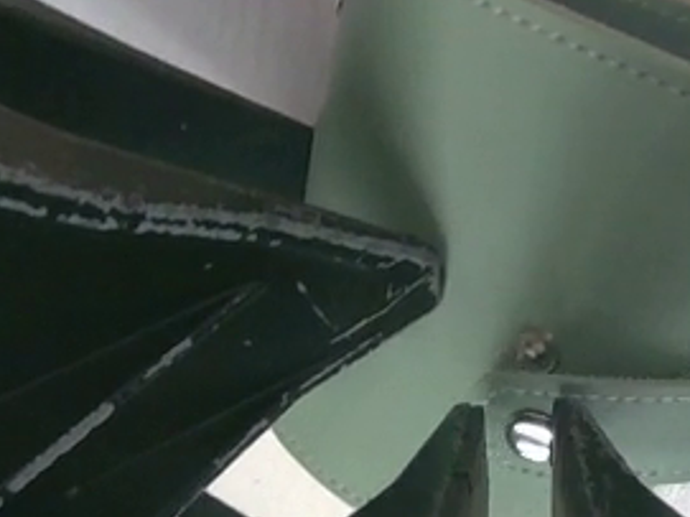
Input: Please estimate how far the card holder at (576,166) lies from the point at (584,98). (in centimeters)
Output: 1.1 cm
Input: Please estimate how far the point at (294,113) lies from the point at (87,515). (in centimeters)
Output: 8.8 cm
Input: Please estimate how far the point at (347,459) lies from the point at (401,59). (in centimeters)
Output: 7.9 cm
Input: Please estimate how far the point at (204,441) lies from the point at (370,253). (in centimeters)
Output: 3.7 cm
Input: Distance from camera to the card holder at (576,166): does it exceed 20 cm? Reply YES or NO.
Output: NO
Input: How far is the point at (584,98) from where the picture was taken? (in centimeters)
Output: 14.3 cm
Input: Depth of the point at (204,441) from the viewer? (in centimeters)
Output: 14.8 cm
